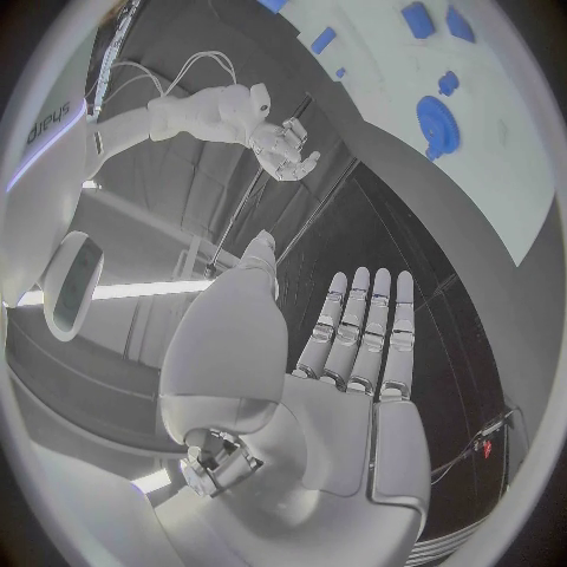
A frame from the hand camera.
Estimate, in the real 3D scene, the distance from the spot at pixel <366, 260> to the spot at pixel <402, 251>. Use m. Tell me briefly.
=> roughly 0.219 metres
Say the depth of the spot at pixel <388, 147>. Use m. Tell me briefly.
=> It's about 0.286 metres away.
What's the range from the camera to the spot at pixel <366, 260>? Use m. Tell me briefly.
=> Depth: 0.898 metres.
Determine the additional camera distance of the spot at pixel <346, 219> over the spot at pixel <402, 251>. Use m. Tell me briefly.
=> Just about 0.261 metres.
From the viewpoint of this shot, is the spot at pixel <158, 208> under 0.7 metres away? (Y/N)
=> N
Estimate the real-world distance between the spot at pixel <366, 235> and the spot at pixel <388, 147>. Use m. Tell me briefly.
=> Somewhere around 0.679 metres.
